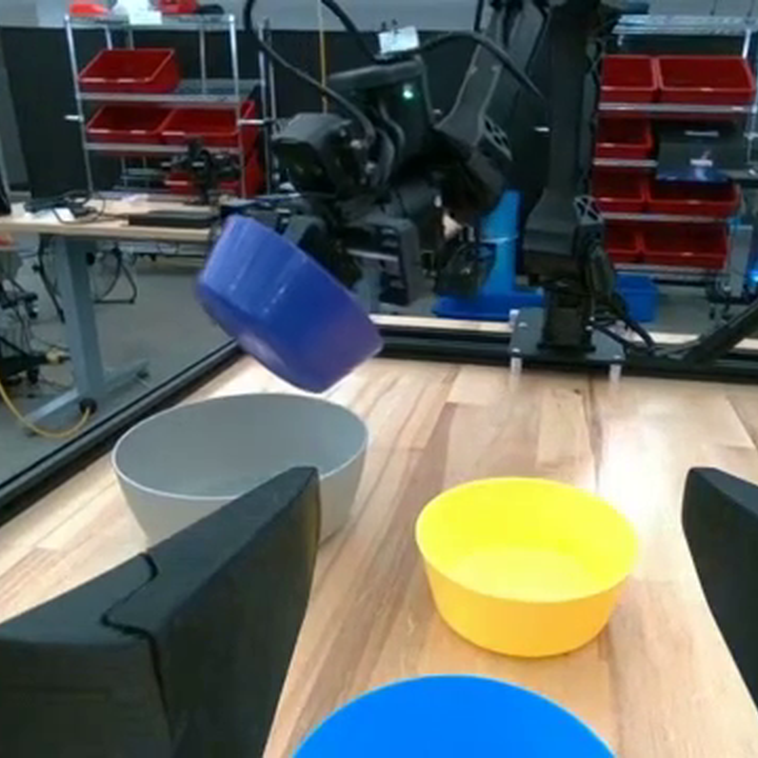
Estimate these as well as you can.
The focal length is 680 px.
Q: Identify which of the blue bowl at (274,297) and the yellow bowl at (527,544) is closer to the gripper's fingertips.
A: The blue bowl
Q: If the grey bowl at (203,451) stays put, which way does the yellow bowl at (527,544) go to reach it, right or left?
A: Left
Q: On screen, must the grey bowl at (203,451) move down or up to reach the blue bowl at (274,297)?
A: Up
